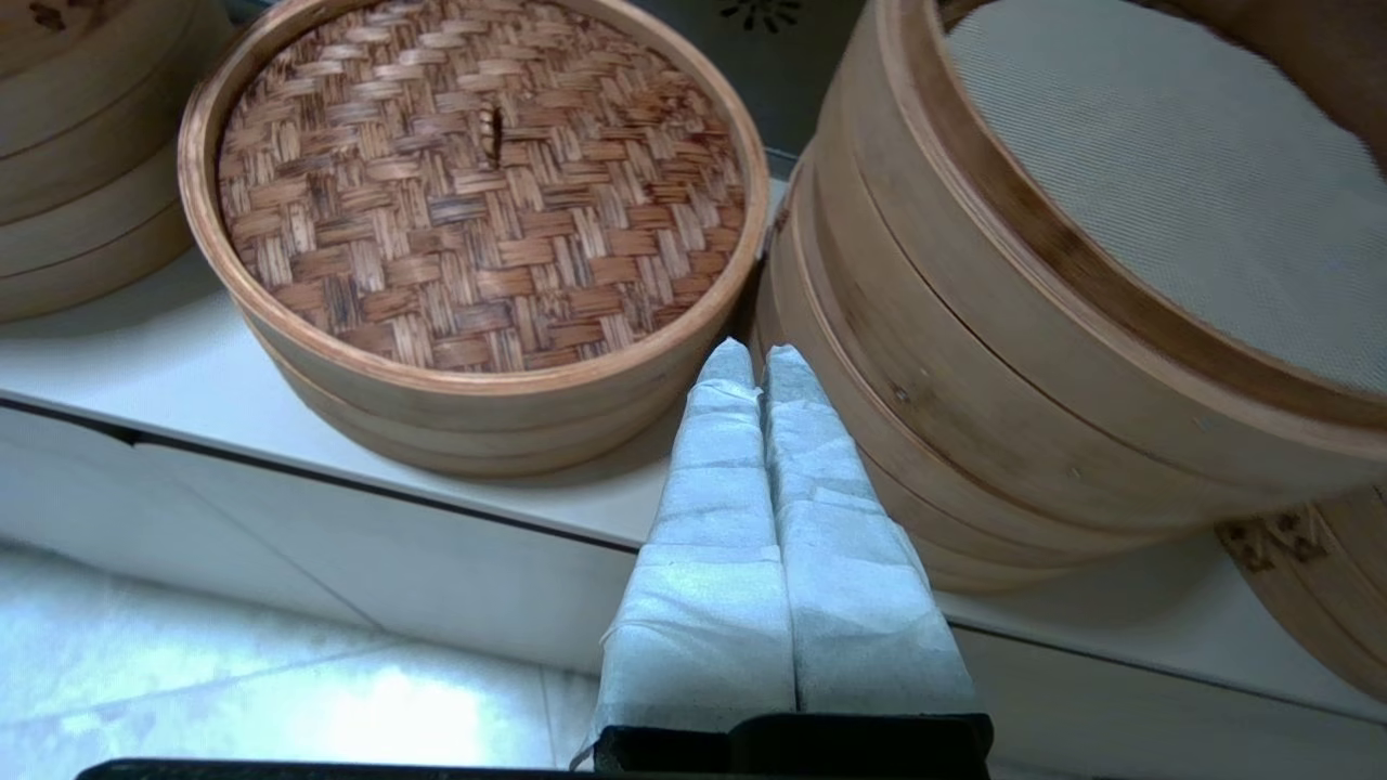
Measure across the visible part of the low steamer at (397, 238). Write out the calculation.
Physical size ~ 24.2 cm
Edge pixels: (195, 238), (760, 238)
Size in the image = 760 - 195 = 565 px
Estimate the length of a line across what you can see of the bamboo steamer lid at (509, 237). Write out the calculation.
Physical size ~ 24.2 cm
Edge pixels: (195, 237), (760, 237)
Size in the image = 760 - 195 = 565 px
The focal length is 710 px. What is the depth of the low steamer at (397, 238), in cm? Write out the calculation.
Depth = focal length * physical size / size in the image = 710 * 24.2 / 565 = 30.4 cm
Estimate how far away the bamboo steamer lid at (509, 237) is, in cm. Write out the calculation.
Depth = focal length * physical size / size in the image = 710 * 24.2 / 565 = 30.4 cm
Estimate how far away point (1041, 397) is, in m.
0.226
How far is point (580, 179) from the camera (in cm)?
33.7
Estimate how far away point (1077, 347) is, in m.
0.205
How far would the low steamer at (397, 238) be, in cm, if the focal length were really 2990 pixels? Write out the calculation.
Depth = focal length * physical size / size in the image = 2990 * 24.2 / 565 = 128.1 cm
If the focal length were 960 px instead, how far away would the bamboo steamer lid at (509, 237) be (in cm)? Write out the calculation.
Depth = focal length * physical size / size in the image = 960 * 24.2 / 565 = 41.1 cm
